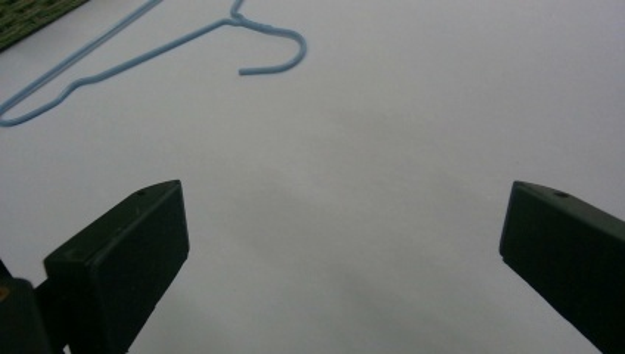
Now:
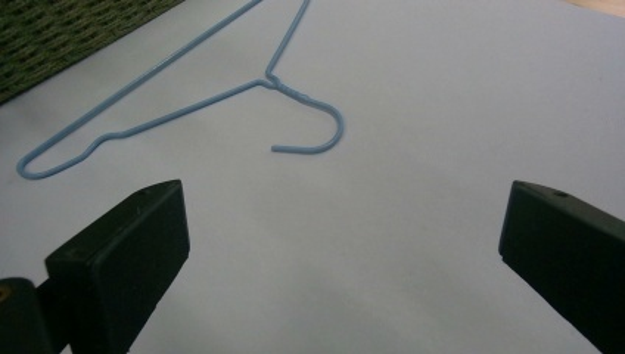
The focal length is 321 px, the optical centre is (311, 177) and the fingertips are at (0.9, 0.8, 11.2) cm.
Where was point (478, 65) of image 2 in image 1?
out of view
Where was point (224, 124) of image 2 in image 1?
[194, 60]
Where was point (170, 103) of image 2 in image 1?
[140, 48]
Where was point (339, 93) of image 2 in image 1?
[301, 21]
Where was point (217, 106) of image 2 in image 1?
[186, 46]
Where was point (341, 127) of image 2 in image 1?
[304, 48]
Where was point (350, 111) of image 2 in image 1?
[311, 34]
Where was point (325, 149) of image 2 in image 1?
[287, 67]
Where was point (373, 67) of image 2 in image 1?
out of view
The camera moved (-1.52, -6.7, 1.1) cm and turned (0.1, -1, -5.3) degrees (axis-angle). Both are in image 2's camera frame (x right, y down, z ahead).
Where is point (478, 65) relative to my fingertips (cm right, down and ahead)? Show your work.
In image 1: out of view, so can't triangulate
Estimated depth ≈ 27.4 cm
Right of the camera ≈ 14.4 cm
Down from the camera ≈ -9.7 cm
From the fingertips = (right, down, depth) − fingertips = (14.4, -9.7, 27.4) − (0.9, 0.8, 11.2) = (13.5, -10.5, 16.2) cm
Between the fingers? no
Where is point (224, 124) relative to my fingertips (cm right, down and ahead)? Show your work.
In image 1: (194, 60)
Lens distortion: small
Without the rotation = (194, 60) rotated by (-0.1, 1, 5.3) degrees = (212, 51)
Parallax in y = 51 − 124 = -73 px
Pixels from centre = 51 − 177 = -126 px
Depth = (focal length × move down − pixels from centre × move ahead) ÷ parallax = (321 × (-6.7) − (-126) × 1.1) ÷ (-73) = (-2150.7 − (-138.6)) ÷ (-73) = -2012.1 ÷ (-73) = 27.6 cm
Right of the camera = (x − centre x) × depth ÷ focal length = (224 − 311) × 27.6 ÷ 321 = -7.5 cm
Down from the camera = (y − centre y) × depth ÷ focal length = (124 − 177) × 27.6 ÷ 321 = -4.6 cm
From the fingertips = (right, down, depth) − fingertips = (-7.5, -4.6, 27.6) − (0.9, 0.8, 11.2) = (-8.4, -5.4, 16.4) cm
Between the fingers? no
